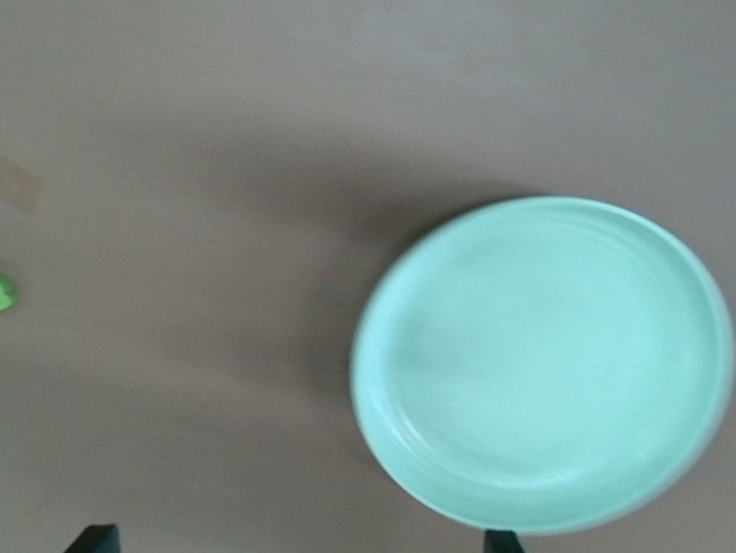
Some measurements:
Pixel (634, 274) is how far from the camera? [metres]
about 0.331 m
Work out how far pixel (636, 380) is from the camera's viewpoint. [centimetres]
about 34.7 cm
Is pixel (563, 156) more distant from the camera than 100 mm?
yep
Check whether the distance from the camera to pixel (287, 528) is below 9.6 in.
nope
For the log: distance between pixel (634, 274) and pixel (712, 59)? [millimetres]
about 109 mm
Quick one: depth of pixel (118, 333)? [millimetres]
about 365 mm
